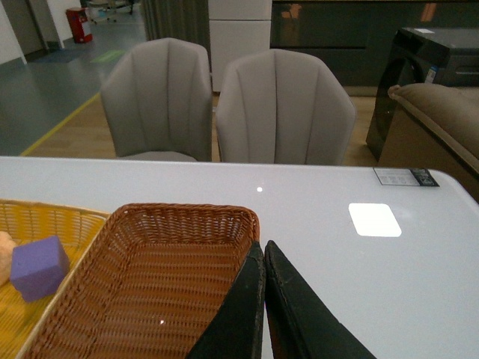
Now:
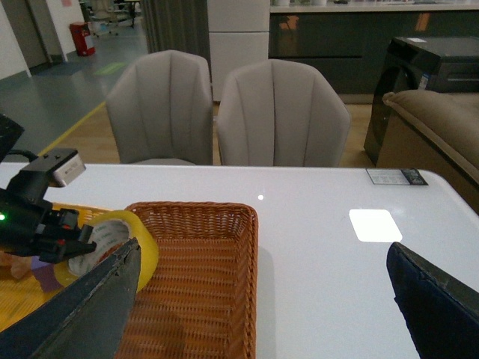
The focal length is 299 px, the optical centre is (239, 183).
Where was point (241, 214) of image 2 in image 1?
[241, 218]
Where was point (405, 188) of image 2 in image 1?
[415, 189]
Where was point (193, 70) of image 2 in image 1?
[192, 59]
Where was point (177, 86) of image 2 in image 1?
[175, 76]
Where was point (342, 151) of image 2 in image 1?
[347, 147]
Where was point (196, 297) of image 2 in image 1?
[191, 310]
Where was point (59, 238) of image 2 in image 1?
moved
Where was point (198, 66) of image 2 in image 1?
[197, 56]
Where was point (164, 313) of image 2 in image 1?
[156, 328]
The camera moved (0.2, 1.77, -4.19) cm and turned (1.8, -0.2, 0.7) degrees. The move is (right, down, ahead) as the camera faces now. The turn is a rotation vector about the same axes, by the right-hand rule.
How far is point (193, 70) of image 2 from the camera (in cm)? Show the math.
Match in image 1: (192, 59)
Lens distortion: small
With the camera's turn undone = (192, 59) rotated by (-1.8, 0.2, -0.7) degrees = (192, 71)
Shift in x = 192 − 193 = -1 px, too small to triangulate
Estimated depth ≈ 109.6 cm
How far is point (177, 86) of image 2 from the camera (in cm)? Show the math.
Match in image 1: (175, 76)
Lens distortion: small
With the camera's turn undone = (175, 76) rotated by (-1.8, 0.2, -0.7) degrees = (176, 87)
Shift in x = 176 − 177 = -1 px, too small to triangulate
Estimated depth ≈ 113.9 cm
